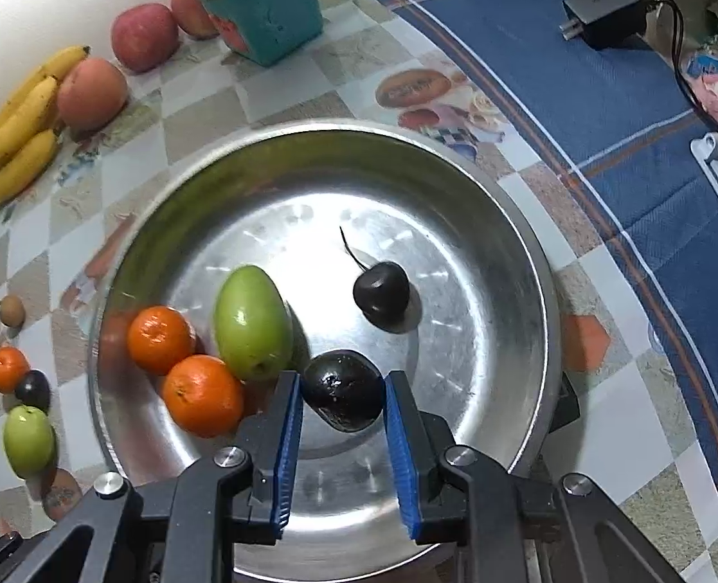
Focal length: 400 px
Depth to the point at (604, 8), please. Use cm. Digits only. 20.5
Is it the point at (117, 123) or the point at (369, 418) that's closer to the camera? point at (369, 418)
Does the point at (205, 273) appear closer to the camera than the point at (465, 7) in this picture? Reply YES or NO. YES
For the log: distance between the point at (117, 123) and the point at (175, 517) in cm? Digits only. 35.8
